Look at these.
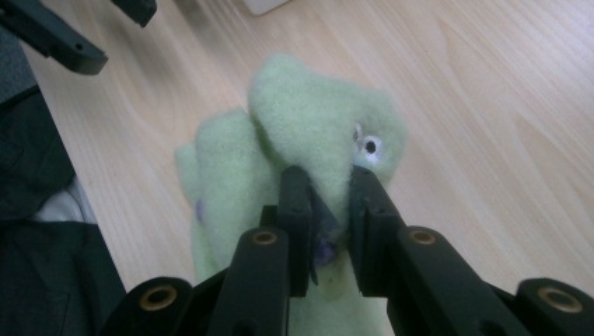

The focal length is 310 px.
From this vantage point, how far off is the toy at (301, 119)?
Approximately 11.1 centimeters
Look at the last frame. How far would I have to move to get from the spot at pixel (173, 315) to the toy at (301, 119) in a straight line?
Approximately 7.7 centimeters
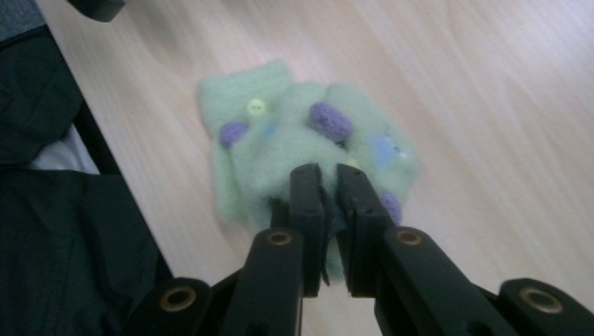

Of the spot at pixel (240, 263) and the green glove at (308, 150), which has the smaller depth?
The green glove at (308, 150)
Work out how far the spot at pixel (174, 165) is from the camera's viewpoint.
Approximately 18.4 centimeters
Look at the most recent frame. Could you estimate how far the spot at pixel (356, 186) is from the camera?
Approximately 8.9 centimeters
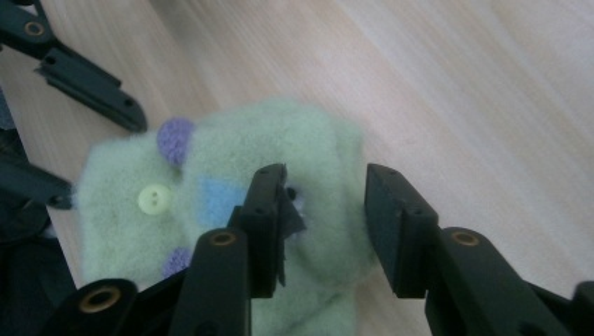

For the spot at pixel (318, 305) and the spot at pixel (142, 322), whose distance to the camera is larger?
The spot at pixel (318, 305)
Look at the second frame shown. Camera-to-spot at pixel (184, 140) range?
Approximately 18.8 centimeters
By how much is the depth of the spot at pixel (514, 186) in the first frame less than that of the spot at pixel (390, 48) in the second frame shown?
3.2 centimeters
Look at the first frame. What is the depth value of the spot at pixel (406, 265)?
Approximately 6.4 centimeters
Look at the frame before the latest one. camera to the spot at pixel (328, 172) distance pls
Approximately 10.3 centimeters
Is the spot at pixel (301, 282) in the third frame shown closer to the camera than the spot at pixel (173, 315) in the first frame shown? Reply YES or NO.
NO
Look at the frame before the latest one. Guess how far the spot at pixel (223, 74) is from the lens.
Approximately 19.8 centimeters
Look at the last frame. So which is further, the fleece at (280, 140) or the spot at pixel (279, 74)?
The spot at pixel (279, 74)
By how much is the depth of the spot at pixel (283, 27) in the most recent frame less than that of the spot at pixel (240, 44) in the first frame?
4.8 centimeters
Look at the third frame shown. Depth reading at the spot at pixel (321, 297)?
Approximately 11.3 centimeters
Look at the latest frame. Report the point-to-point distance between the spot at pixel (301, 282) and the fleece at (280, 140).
Approximately 5.3 centimeters
